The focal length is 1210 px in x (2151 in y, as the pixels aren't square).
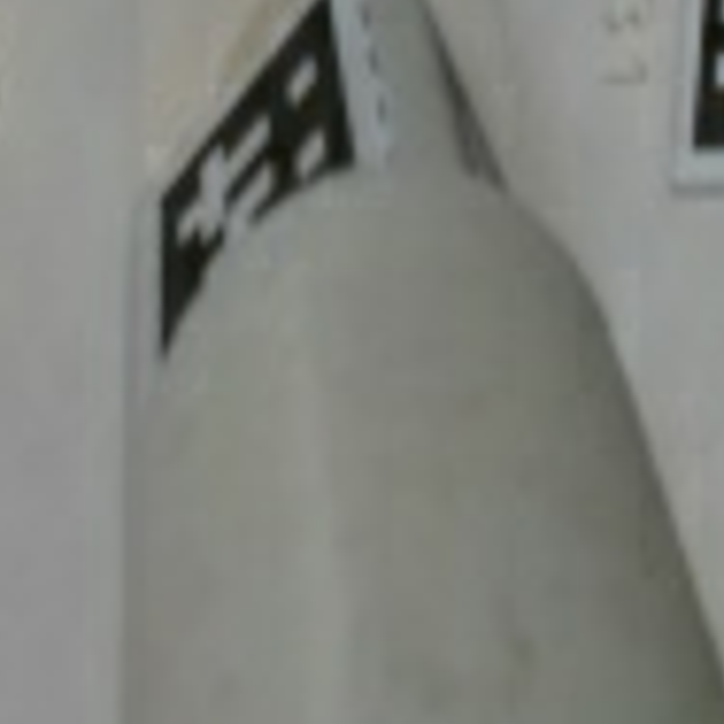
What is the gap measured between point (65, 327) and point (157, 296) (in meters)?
0.058

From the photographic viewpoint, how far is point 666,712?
0.068 metres

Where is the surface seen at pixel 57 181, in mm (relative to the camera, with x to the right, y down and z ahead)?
(-40, -13, 155)

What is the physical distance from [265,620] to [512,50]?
96 mm

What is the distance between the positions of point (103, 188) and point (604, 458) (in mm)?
93

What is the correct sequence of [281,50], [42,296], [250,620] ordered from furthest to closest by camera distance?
[42,296]
[281,50]
[250,620]

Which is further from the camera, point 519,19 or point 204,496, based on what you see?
point 519,19

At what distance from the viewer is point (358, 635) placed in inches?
2.70

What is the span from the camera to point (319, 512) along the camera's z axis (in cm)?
7.4

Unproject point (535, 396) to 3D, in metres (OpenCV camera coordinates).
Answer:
(0.011, 0.001, 0.079)

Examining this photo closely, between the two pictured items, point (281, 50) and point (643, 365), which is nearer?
point (281, 50)

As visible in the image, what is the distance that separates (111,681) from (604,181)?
0.258 ft

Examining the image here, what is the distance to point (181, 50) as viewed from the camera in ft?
0.439

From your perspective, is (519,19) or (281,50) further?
(519,19)

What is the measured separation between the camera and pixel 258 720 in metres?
0.069

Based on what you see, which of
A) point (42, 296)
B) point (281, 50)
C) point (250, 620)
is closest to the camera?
point (250, 620)

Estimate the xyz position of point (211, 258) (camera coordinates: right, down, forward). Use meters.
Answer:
(-0.013, -0.005, 0.102)

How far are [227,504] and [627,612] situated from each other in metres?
0.025

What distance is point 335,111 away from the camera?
10.1cm

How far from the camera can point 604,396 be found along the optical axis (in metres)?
0.084

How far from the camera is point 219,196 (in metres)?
0.106

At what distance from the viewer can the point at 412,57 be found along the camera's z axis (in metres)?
0.103
